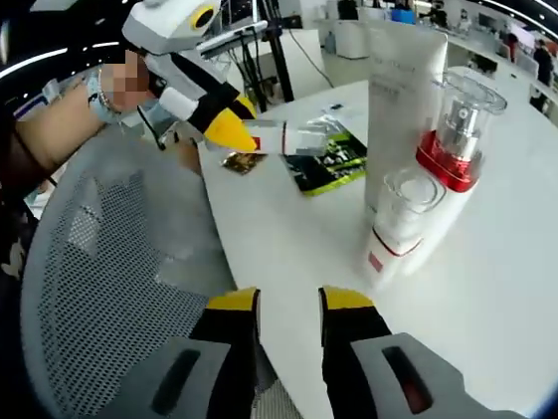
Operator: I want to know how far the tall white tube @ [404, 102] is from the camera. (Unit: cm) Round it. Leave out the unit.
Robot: 9
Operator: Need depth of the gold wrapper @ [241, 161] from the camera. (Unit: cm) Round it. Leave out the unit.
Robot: 32
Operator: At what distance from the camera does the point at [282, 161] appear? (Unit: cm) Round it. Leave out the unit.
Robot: 30
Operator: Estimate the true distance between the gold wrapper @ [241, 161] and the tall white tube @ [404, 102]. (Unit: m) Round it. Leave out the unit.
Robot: 0.26
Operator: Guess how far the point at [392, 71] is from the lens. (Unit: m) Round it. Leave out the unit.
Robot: 0.09
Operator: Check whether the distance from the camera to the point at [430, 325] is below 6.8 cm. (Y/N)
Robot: N
